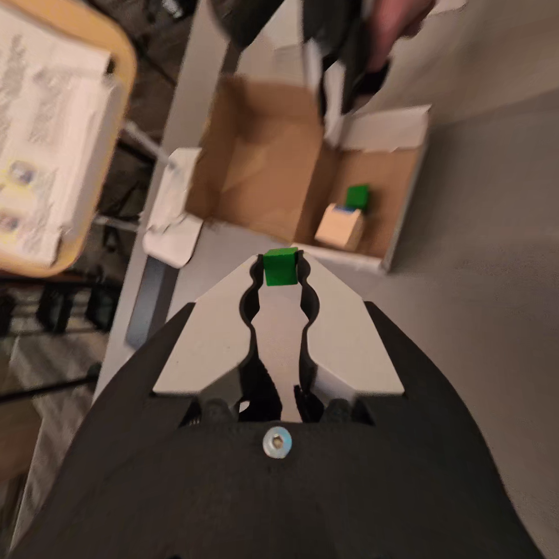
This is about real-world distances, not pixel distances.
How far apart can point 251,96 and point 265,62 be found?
0.213 m

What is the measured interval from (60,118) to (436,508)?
473 mm

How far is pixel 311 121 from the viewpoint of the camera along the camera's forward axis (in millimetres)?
277

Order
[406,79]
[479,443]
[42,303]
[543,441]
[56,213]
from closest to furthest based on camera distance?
[479,443], [543,441], [406,79], [56,213], [42,303]

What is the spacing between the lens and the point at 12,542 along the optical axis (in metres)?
2.398

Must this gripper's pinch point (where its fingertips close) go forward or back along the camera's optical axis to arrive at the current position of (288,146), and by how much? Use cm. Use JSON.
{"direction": "forward", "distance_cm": 13.2}

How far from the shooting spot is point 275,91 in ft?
0.841

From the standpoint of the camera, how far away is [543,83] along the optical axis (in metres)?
0.223

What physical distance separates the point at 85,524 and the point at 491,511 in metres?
0.072

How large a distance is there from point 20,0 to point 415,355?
0.540 m

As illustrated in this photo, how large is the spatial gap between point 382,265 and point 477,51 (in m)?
0.257

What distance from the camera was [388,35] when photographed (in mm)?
185

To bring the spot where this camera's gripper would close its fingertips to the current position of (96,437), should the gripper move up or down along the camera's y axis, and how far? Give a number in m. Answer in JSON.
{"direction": "down", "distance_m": 0.051}

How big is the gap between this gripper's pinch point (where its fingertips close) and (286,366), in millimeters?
218

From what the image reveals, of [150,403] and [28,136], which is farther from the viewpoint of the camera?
[28,136]

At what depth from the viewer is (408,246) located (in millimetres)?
265

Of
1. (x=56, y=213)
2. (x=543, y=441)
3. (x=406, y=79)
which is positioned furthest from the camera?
(x=56, y=213)

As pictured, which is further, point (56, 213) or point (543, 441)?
point (56, 213)

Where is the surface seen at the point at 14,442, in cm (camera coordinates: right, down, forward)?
(-253.2, 155.7, 223.7)

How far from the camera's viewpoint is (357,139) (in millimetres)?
289

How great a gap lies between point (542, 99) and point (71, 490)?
0.400 m

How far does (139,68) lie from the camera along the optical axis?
2.263 metres

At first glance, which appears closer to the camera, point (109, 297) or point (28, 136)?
point (28, 136)

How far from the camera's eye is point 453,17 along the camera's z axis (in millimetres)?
268

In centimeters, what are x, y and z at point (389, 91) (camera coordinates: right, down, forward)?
(13.8, -23.7, 29.5)

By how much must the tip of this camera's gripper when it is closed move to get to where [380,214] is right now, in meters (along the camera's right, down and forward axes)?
(0.122, -0.062, 0.130)

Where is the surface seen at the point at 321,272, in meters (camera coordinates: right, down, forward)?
(0.020, -0.004, 0.112)
